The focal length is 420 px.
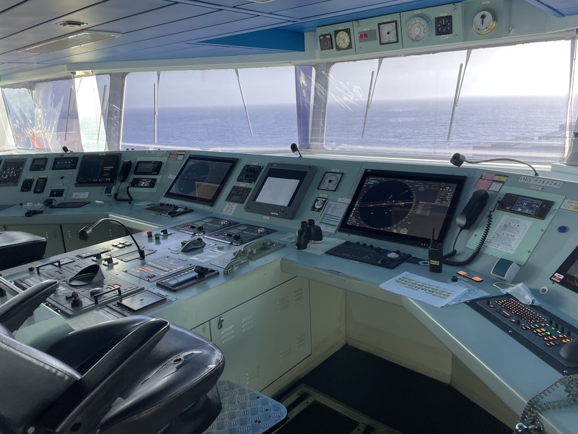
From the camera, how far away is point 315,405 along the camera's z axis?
2.20m

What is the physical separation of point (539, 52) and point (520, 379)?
13.4 ft

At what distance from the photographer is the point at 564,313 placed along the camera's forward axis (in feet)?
4.54

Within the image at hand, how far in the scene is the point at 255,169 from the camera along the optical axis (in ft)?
9.62

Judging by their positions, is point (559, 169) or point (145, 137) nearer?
point (559, 169)

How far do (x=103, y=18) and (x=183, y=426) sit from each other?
2159mm

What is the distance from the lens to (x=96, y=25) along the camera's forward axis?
2.53m

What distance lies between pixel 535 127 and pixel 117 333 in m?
5.22

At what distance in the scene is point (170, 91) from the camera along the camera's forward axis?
24129 mm

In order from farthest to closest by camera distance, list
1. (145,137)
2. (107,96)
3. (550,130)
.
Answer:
(145,137) → (107,96) → (550,130)

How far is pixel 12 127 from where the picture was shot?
808 centimetres

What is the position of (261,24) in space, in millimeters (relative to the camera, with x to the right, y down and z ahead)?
(-198, -1361, 2951)

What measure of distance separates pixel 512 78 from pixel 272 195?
4.75 metres

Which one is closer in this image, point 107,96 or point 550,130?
point 550,130

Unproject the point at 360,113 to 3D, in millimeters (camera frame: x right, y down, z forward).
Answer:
(1080, -1563, 6276)

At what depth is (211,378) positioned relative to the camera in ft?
4.02

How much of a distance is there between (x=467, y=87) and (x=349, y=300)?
120 inches

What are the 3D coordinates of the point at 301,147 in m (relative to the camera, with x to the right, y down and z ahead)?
(0.16, -0.92, 5.54)

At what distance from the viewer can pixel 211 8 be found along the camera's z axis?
2197mm

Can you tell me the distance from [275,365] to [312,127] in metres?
3.86

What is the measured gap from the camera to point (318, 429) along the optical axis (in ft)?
6.68

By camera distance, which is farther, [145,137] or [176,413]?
[145,137]

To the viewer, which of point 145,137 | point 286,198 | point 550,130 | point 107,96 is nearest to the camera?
point 286,198
